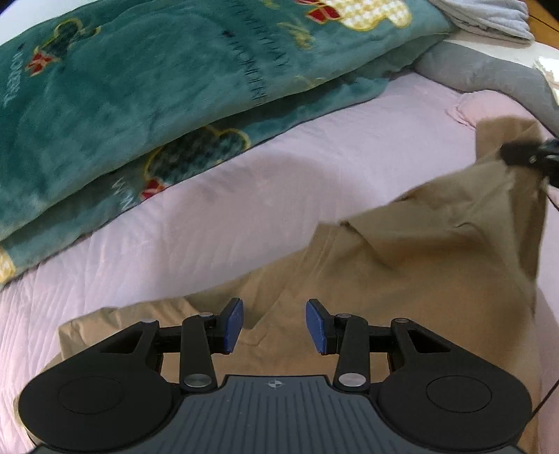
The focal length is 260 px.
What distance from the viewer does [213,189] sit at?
1.138 ft

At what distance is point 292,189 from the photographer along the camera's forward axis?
1.085 feet

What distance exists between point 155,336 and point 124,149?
26.9 cm

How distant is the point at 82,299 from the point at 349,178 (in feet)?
1.263

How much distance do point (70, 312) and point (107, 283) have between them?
0.239 feet

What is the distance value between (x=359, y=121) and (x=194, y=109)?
279 mm

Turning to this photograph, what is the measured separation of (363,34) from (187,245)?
17.61 inches

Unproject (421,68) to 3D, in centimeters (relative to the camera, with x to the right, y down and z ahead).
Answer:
(40.6, -48.4, 52.8)

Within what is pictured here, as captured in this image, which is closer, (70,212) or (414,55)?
(70,212)

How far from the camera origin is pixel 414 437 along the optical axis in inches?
1.41

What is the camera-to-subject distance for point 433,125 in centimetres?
39.3

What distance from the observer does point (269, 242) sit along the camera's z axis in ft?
0.946

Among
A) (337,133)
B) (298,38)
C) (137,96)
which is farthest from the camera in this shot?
(337,133)

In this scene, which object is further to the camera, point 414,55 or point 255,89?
point 414,55

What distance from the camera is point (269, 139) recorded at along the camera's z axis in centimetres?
39.6

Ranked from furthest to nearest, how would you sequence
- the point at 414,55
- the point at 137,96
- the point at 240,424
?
the point at 414,55
the point at 137,96
the point at 240,424

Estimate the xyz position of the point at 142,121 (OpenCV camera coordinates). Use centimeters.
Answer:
(-15.6, -14.3, 25.7)

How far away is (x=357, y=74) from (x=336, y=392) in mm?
519

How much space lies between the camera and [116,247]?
0.306 meters

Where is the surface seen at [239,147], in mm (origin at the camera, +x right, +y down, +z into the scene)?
(-55, -143, 375)

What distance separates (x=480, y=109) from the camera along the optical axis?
367 mm

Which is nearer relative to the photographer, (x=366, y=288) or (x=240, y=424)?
(x=240, y=424)

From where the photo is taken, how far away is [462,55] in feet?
1.353
